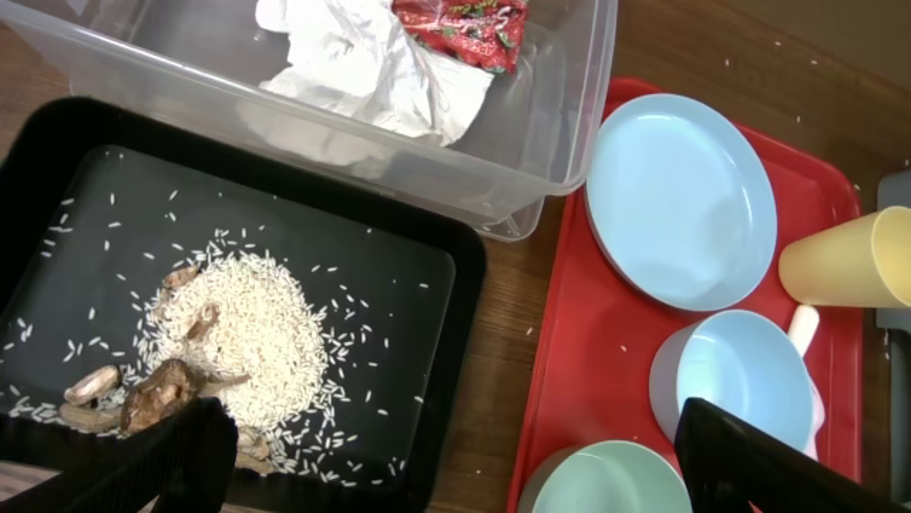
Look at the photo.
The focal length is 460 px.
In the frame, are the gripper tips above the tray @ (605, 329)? No.
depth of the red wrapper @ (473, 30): 351 millimeters.
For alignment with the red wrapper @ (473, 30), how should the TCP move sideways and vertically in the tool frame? Right by 13 millimeters, then up by 73 millimeters.
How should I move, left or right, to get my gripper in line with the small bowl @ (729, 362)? Right.
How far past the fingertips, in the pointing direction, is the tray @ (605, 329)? 224 millimeters.
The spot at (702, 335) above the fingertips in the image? Yes.
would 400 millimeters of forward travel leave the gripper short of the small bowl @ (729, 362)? No.
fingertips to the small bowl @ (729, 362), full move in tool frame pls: Right by 220 millimeters, then down by 165 millimeters, then forward by 224 millimeters.
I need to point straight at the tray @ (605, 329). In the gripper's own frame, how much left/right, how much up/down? Right by 115 millimeters, then down by 133 millimeters.
